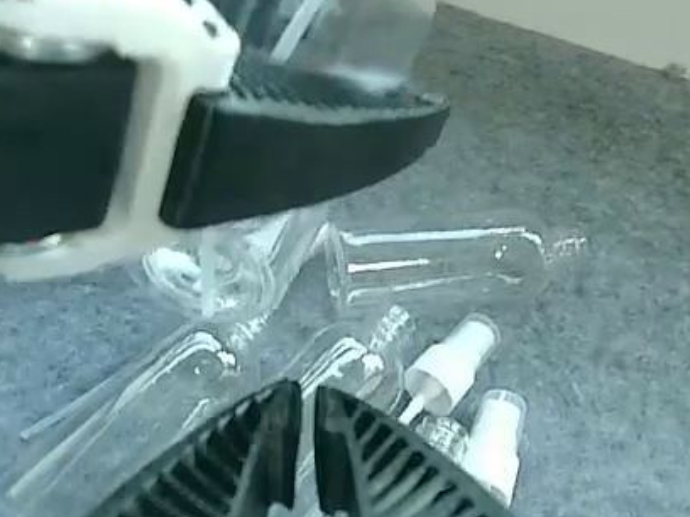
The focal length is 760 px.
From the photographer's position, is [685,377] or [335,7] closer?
[335,7]

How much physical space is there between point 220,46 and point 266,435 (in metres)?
0.057

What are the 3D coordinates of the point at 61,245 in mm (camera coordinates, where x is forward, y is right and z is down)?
(115, -42, -2)

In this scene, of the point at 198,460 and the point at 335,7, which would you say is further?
the point at 335,7

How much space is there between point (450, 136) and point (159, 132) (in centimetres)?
30.6

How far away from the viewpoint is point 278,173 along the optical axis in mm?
118

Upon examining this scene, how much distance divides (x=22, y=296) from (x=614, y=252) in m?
0.261

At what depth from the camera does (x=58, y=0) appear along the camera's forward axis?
9.3 centimetres

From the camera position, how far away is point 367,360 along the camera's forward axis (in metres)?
0.307

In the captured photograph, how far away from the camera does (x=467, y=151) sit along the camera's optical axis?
39.3 centimetres

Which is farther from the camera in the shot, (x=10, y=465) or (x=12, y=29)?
(x=10, y=465)

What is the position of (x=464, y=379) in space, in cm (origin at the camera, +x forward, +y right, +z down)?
(28.6, 4.5, 4.6)

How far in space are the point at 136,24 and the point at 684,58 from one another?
425 millimetres

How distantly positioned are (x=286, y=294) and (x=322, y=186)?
203mm

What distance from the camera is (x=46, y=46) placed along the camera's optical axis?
95 mm

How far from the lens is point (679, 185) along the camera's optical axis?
1.275 feet

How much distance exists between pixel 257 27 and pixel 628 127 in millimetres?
311

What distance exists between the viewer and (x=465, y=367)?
28.8cm

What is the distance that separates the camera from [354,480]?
104 mm

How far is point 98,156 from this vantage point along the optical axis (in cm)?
10.7

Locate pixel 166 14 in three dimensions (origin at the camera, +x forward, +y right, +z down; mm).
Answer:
(100, -23, -32)

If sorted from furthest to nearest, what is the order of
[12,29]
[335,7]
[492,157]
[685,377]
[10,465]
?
1. [492,157]
2. [685,377]
3. [10,465]
4. [335,7]
5. [12,29]

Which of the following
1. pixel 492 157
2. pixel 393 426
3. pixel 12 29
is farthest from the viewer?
pixel 492 157
